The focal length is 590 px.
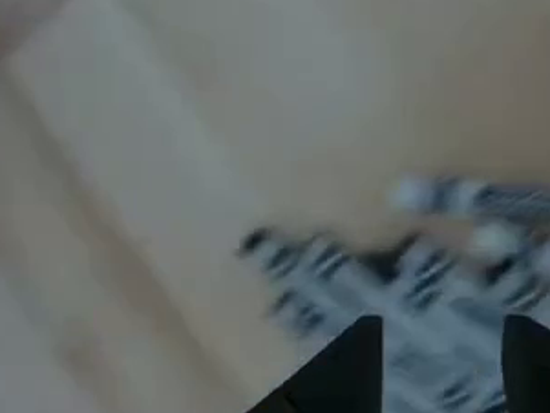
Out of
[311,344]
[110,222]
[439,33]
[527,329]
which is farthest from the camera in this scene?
[110,222]

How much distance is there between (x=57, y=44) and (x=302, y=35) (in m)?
0.073

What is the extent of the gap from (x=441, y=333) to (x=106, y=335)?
11.0 centimetres

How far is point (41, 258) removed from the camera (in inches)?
8.11

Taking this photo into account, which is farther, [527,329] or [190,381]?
[190,381]

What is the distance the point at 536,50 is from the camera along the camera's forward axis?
13.6cm

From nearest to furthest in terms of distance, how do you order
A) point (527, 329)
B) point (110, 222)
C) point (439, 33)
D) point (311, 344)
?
1. point (527, 329)
2. point (439, 33)
3. point (311, 344)
4. point (110, 222)

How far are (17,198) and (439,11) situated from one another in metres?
0.141

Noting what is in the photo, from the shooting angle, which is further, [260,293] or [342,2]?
[260,293]

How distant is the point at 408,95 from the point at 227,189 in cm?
5.8

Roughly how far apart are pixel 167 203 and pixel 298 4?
0.069 metres

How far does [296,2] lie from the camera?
156 millimetres

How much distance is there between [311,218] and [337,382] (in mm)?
96

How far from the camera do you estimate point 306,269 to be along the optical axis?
164mm

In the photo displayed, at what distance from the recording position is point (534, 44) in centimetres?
13.6

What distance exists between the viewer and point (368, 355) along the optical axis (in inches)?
3.30

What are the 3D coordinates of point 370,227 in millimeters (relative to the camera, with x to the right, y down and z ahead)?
(26, 6, 162)

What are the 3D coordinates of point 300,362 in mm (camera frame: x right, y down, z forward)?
(8, 47, 179)

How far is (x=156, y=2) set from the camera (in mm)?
171

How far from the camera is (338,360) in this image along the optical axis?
81 mm

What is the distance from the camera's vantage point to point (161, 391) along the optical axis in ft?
0.659

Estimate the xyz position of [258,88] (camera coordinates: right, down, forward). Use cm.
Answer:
(-0.4, -3.2, 16.5)

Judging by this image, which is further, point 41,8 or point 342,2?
point 41,8
